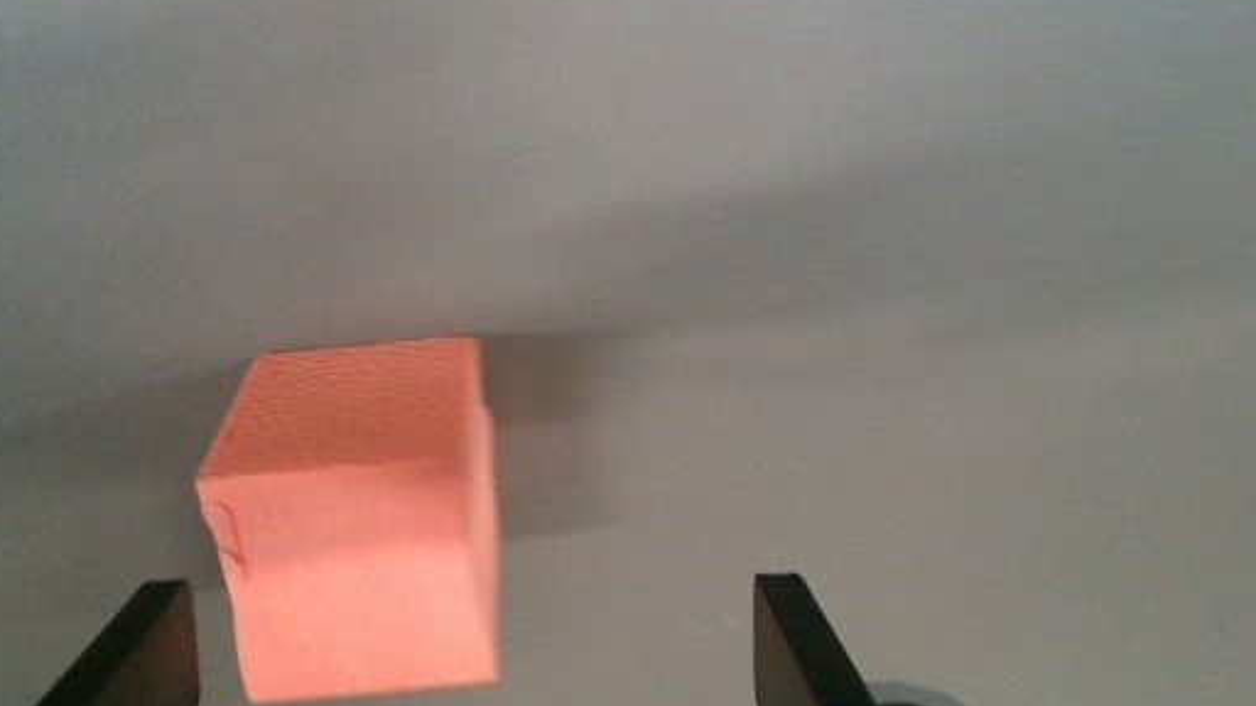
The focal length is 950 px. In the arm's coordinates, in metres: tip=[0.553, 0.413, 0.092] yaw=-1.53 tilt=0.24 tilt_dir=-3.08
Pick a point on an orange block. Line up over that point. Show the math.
Orange block: pixel (344, 484)
Spot straight below the gripper: (488, 400)
Gap right in the picture ≈ -0.028 m
Gap up in the picture ≈ -0.001 m
Picture right, in the arm's axes = (cos(yaw), sin(yaw)) = (cos(-1.53), sin(-1.53)) = (0.041, -0.999)
Picture up, in the arm's axes = (-sin(yaw), cos(yaw)) = (0.999, 0.041)
Move = gap right × picture right + gap up × picture up = -0.028 × (0.041, -0.999) + (-0.001) × (0.999, 0.041) = (-0.002, 0.028) m
New position = tip + move = (0.553, 0.413) + (-0.002, 0.028) = (0.551, 0.441) m
Length of the move = √((-0.002)² + 0.028²) = 0.028 m
Lined up to begin with (within 0.02 m)? 0.028 ≥ 0.02, so no
